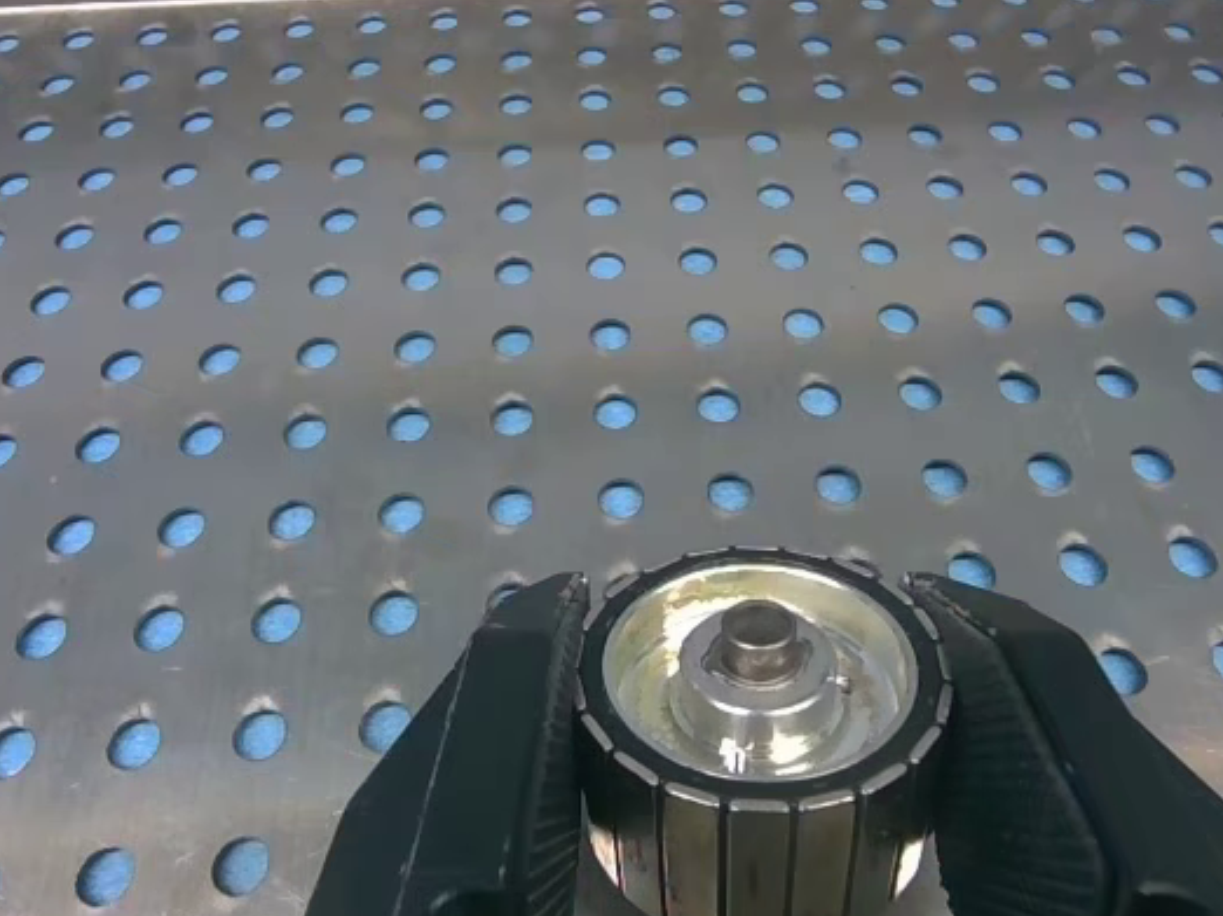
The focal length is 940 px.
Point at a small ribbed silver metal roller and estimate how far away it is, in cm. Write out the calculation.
Position in the image: (767, 689)
Edge pixels: (579, 747), (938, 747)
Size in the image = 938 - 579 = 359 px
Actual size ≈ 3.0 cm
Depth = focal length × actual size / size in the image = 940 × 3.0 / 359 = 7.9 cm
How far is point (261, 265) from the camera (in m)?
0.182
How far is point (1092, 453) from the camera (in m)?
0.153
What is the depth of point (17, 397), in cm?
16.4
